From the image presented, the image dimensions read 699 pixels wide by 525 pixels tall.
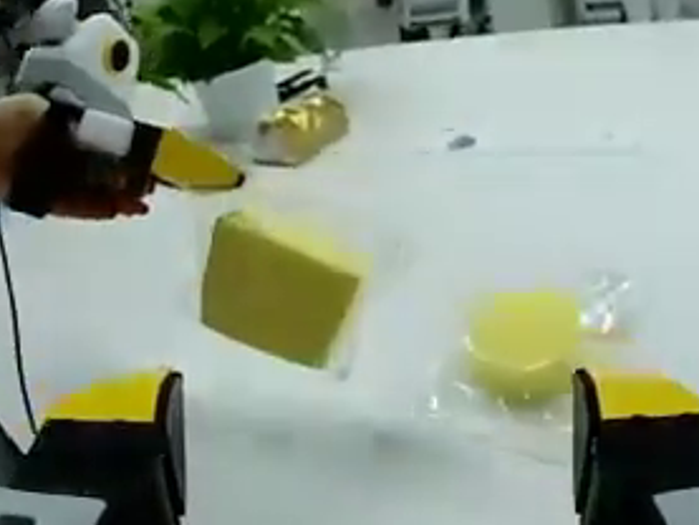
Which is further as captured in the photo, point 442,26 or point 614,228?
point 442,26

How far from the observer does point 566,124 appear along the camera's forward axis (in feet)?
2.12

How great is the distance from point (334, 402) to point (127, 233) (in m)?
0.51

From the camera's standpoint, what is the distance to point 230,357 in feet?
1.50

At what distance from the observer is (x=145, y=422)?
0.09 meters

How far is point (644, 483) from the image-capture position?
0.07 m

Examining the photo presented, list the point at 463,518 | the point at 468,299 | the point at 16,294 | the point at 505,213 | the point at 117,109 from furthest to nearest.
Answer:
1. the point at 16,294
2. the point at 505,213
3. the point at 468,299
4. the point at 117,109
5. the point at 463,518

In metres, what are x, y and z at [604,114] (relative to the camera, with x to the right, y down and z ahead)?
(0.343, -0.187, 0.637)

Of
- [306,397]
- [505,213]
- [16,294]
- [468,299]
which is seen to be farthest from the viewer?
[16,294]

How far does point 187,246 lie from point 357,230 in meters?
0.23

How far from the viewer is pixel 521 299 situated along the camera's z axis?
354 mm

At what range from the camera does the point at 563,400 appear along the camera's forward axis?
323 millimetres

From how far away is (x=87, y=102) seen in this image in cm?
31.9

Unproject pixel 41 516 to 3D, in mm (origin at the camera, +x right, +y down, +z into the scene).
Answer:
(-44, 40, 62)

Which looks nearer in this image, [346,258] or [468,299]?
[346,258]

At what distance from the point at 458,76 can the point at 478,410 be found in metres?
0.76

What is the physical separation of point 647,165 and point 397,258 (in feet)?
0.95

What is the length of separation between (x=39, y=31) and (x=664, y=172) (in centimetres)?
58.3

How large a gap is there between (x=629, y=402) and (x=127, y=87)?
1.201 ft

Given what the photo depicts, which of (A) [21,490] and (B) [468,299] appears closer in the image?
(A) [21,490]

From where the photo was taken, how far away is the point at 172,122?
48.81 inches

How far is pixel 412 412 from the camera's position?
356 millimetres

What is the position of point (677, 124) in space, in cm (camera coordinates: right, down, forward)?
(40.3, -15.1, 54.9)
